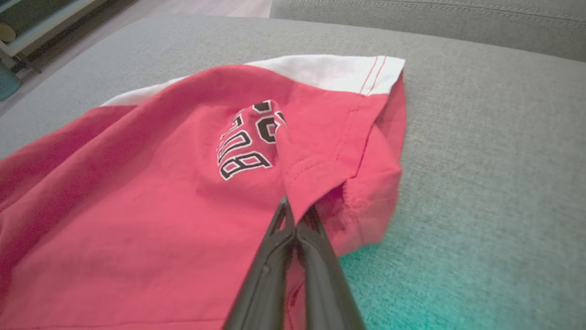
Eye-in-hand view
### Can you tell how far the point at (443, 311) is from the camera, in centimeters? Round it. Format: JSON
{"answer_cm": 8}

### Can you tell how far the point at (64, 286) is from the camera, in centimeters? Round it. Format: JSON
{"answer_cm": 11}

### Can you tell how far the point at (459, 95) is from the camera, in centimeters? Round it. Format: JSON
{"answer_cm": 14}

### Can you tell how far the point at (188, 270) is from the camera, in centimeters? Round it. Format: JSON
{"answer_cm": 10}

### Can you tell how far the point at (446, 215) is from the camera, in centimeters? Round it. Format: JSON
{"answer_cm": 10}

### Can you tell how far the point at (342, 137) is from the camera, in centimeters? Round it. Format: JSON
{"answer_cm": 12}

